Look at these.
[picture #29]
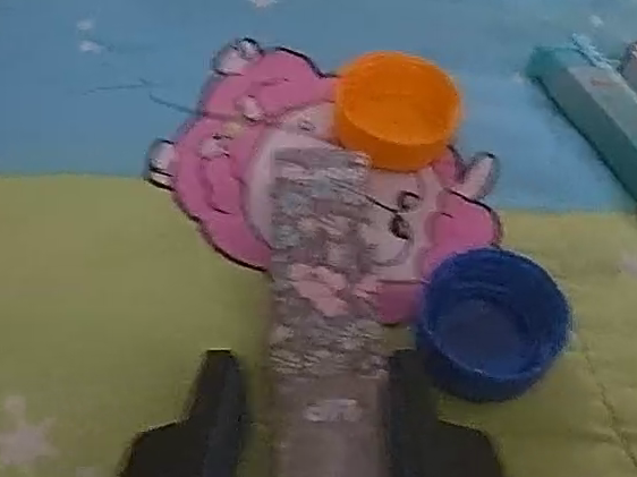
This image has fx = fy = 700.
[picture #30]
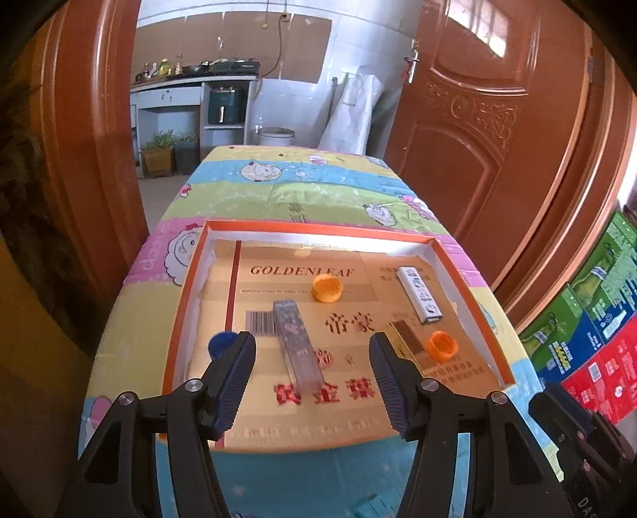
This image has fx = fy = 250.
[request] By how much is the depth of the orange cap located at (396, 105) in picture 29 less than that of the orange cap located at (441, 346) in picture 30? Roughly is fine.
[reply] 0.04 metres.
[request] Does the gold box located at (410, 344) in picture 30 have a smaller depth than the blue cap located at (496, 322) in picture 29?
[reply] No.
